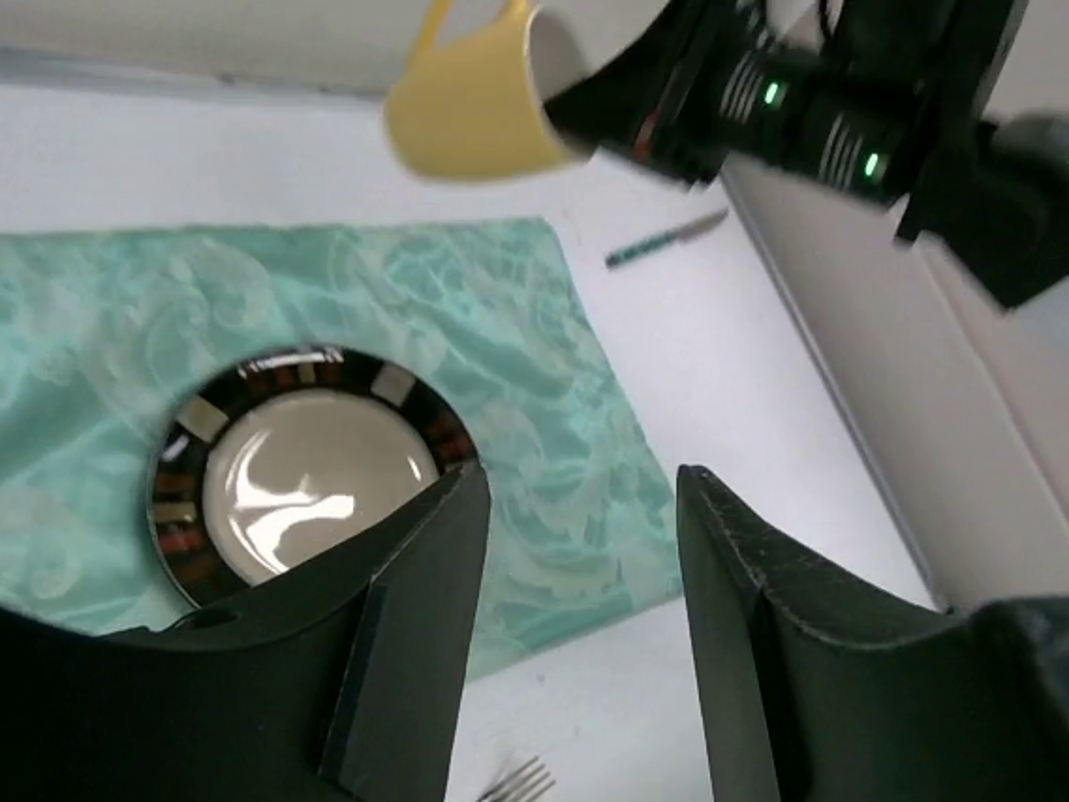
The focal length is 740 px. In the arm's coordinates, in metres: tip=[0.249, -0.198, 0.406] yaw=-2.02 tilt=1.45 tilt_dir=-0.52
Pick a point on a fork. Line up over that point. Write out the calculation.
Fork: pixel (528, 782)
Spot straight below the gripper: (286, 718)
Error right in the picture: about 0.166 m
Error up in the picture: about -0.030 m
Picture right, in the arm's axes = (cos(yaw), sin(yaw)) = (cos(-2.02), sin(-2.02)) = (-0.434, -0.901)
Picture up, in the arm's axes = (-sin(yaw), cos(yaw)) = (0.901, -0.434)
Move = error right * picture right + error up * picture up = 0.166 * (-0.434, -0.901) + (-0.030) * (0.901, -0.434) = (-0.099, -0.137) m
Goal = tip + move = (0.249, -0.198) + (-0.099, -0.137) = (0.150, -0.335) m
Length of the move = sqrt((-0.099)^2 + (-0.137)^2) = 0.169 m
Lined up before the move (within 0.02 m)? 0.169 >= 0.02, so no
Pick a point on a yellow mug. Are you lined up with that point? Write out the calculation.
Yellow mug: pixel (464, 119)
Spot straight below the gripper: (286, 718)
Error right in the picture: about -0.003 m
Error up in the picture: about 0.256 m
Picture right, in the arm's axes = (cos(yaw), sin(yaw)) = (cos(-2.02), sin(-2.02)) = (-0.434, -0.901)
Picture up, in the arm's axes = (-sin(yaw), cos(yaw)) = (0.901, -0.434)
Move = error right * picture right + error up * picture up = -0.003 * (-0.434, -0.901) + 0.256 * (0.901, -0.434) = (0.232, -0.108) m
Goal = tip + move = (0.249, -0.198) + (0.232, -0.108) = (0.481, -0.306) m
Length of the move = sqrt(0.232^2 + (-0.108)^2) = 0.256 m
Lined up (within 0.02 m)? 0.256 >= 0.02, so no
